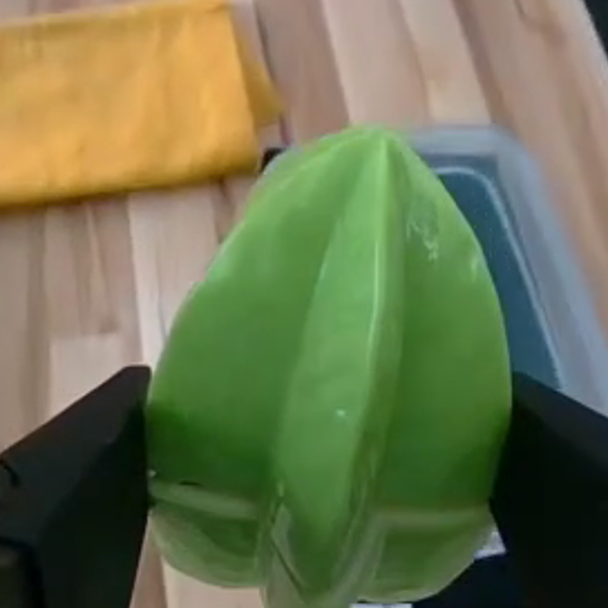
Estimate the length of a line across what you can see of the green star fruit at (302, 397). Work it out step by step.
Real size ≈ 4.6 cm
Edges: (146, 397), (510, 397)
Size in pixels = 510 - 146 = 364 px
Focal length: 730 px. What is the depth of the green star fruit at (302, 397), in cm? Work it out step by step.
Distance from the camera = focal length × real size / size in pixels = 730 × 4.6 / 364 = 9.2 cm
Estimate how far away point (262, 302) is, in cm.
8.8
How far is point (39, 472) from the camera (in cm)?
7.0
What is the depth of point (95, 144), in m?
0.394
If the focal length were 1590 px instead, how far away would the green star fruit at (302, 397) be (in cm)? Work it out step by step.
Distance from the camera = focal length × real size / size in pixels = 1590 × 4.6 / 364 = 20.1 cm
